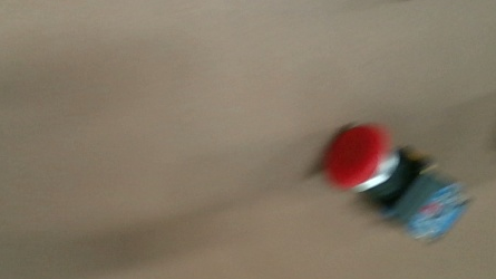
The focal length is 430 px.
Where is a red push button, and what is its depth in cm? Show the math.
Position in the image: (361, 161)
Edge pixels: (328, 180), (381, 127)
Size in pixels = sqrt((381 - 328)**2 + (180 - 127)**2) = 75 px
Real size ~ 4.0 cm
Depth = focal length * real size / size in pixels = 430 * 4.0 / 75 = 22.9 cm
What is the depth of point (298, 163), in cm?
25.3
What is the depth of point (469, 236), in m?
0.289
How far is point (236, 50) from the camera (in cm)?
22.8
